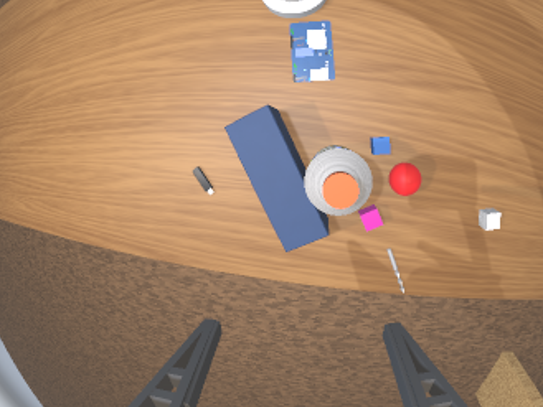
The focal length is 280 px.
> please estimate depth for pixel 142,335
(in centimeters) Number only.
155.8
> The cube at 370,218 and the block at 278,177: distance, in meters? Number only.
0.132
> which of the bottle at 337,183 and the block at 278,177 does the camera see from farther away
block
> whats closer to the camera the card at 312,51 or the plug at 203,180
card
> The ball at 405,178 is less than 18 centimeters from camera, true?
nope
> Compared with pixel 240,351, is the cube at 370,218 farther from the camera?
nope
